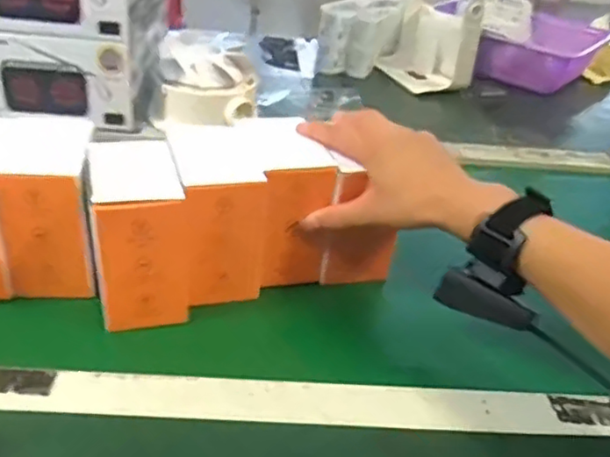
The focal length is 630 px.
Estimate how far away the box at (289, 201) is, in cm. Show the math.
Endpoints: (279, 118), (306, 284)
Real size ~ 14.4 cm
Size in the image = sqrt((306 - 279)**2 + (284 - 118)**2) = 168 px
Depth = focal length * real size / size in the image = 630 * 14.4 / 168 = 54.0 cm
